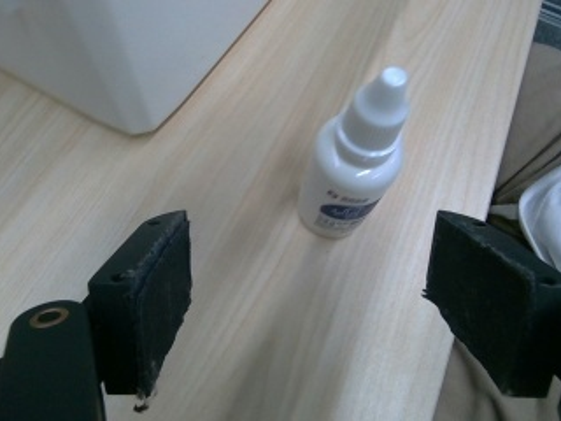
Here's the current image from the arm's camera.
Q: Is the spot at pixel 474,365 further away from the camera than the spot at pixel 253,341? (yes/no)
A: yes
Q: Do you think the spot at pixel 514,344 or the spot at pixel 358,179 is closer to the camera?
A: the spot at pixel 514,344
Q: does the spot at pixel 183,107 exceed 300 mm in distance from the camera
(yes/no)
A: no
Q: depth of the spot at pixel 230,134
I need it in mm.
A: approximately 185 mm
